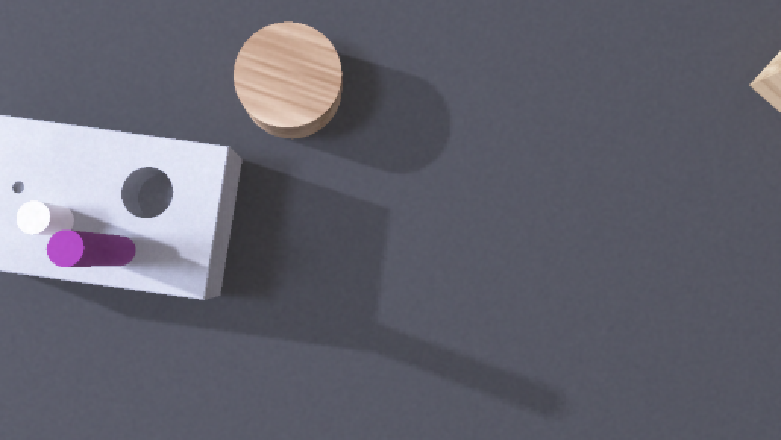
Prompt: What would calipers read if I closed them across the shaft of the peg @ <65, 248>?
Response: 11 mm

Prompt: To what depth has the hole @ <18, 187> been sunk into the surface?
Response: 3 mm

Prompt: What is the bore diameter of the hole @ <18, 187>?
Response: 5 mm

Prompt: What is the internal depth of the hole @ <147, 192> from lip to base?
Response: 23 mm

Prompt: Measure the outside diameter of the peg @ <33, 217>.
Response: 11 mm

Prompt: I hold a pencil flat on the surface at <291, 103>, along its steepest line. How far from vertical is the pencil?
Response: 90 degrees

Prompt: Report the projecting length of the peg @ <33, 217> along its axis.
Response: 23 mm

